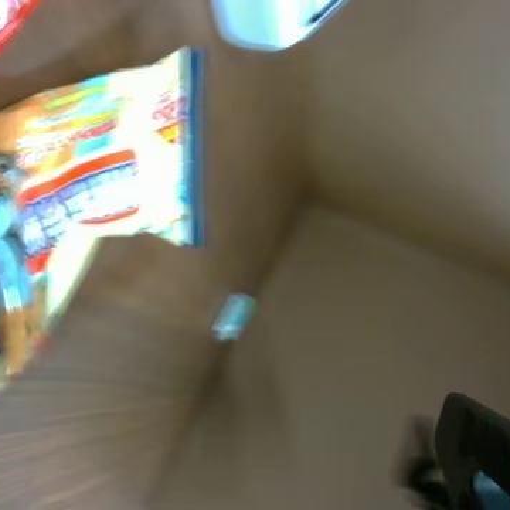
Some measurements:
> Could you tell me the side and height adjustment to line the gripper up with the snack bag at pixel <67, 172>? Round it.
0.07 m left and 0.01 m up, roughly.
